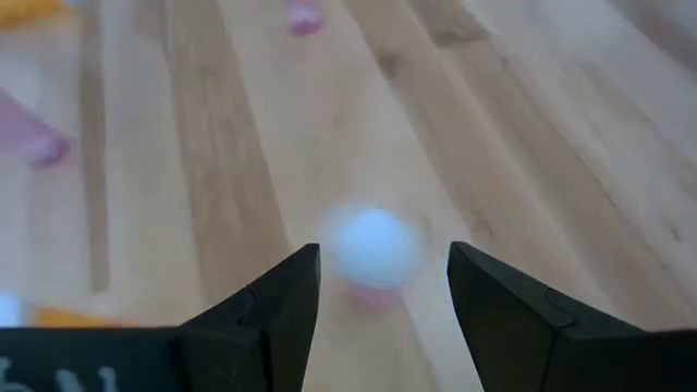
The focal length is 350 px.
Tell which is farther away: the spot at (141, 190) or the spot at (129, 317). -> My answer is the spot at (141, 190).
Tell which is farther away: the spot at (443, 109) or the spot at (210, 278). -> My answer is the spot at (443, 109).
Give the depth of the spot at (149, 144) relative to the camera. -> About 206 mm from the camera.
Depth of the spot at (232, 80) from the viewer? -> About 226 mm.
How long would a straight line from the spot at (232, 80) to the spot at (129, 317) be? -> approx 148 mm
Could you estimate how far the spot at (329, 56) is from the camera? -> Its depth is about 234 mm.
